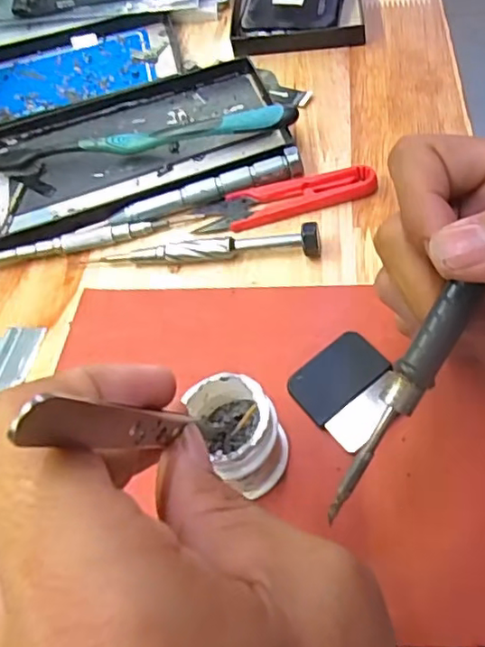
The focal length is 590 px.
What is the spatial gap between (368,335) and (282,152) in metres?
0.12

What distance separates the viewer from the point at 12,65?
0.43 metres

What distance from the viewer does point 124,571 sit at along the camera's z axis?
0.10 meters

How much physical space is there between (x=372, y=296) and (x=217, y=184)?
11.1 centimetres

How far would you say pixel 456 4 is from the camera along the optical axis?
57.52 inches

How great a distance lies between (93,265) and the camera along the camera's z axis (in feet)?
1.05

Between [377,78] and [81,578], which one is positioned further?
[377,78]

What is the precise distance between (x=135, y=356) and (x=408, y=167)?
0.15 meters

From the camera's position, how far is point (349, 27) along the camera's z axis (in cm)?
37.4

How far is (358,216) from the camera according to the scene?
305 mm

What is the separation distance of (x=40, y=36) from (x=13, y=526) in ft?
1.38

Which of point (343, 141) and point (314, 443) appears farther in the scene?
point (343, 141)

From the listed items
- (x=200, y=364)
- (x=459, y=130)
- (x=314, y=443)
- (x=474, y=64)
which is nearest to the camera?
(x=314, y=443)

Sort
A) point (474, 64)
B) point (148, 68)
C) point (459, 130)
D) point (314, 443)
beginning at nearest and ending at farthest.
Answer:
point (314, 443)
point (459, 130)
point (148, 68)
point (474, 64)

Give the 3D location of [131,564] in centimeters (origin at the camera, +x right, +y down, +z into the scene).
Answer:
(-1.5, 3.5, 10.0)

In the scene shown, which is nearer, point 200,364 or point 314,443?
point 314,443

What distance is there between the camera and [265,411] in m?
0.21

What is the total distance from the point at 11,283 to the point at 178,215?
91 millimetres

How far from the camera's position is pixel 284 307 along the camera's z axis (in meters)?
0.28

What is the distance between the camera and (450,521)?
217 mm

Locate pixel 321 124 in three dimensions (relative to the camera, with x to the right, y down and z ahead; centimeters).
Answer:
(4.9, -12.6, 34.9)

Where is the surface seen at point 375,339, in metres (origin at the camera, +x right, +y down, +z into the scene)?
(0.060, 0.006, 0.259)
